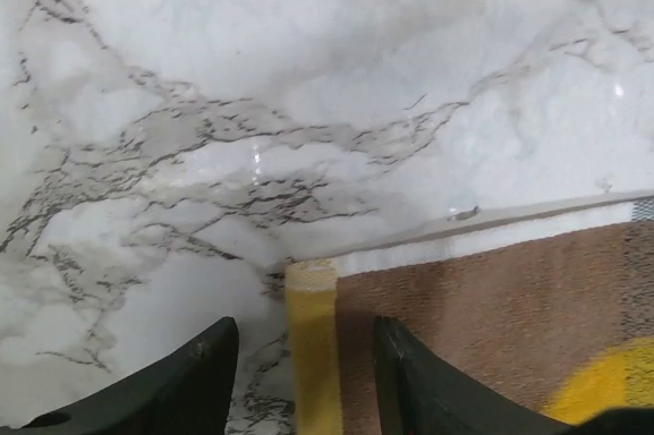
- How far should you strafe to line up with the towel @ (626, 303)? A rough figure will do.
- Right by 0.11 m
